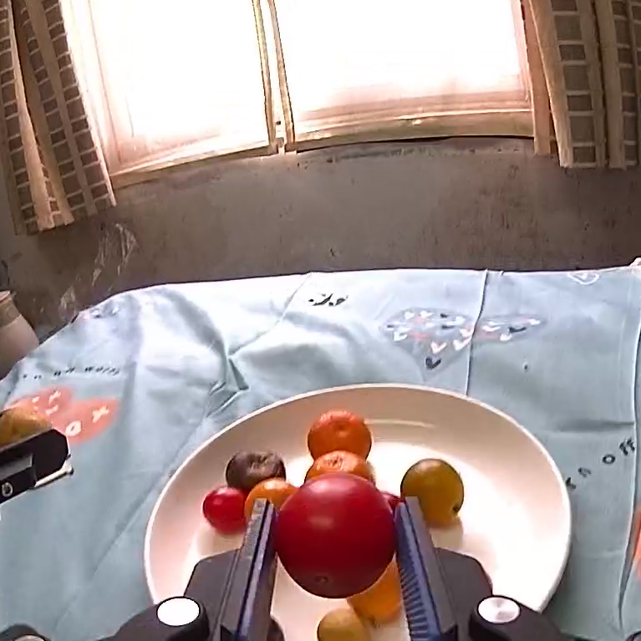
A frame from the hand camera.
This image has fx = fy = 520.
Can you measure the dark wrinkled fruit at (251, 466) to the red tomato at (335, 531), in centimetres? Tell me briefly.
~24.3 centimetres

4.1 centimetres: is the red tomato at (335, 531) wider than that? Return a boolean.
false

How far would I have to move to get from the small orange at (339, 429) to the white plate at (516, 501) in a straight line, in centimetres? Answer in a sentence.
The distance is about 12.8 centimetres.

